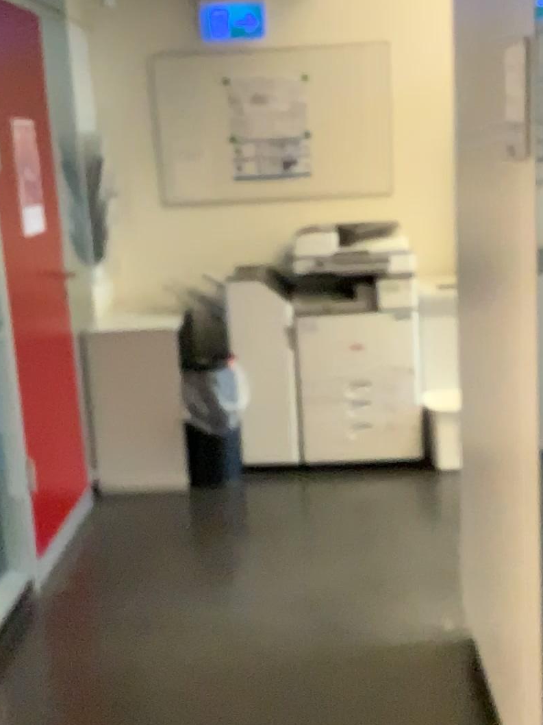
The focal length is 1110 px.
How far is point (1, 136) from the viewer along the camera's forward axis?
3.92 metres

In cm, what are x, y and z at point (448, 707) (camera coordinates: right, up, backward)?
(49, -95, -302)

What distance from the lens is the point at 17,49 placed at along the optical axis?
4088 millimetres

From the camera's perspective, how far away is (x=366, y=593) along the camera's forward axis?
150 inches

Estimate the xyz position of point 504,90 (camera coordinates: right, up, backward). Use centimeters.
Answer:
(51, 60, -242)

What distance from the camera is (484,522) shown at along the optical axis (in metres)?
2.82

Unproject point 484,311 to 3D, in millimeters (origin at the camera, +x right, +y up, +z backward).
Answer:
(524, 125, -2708)

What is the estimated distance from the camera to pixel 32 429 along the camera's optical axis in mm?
4078

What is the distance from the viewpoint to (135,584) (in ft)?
13.2

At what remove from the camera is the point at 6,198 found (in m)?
3.93

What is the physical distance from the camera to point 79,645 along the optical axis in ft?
11.6

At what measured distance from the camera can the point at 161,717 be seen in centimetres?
305
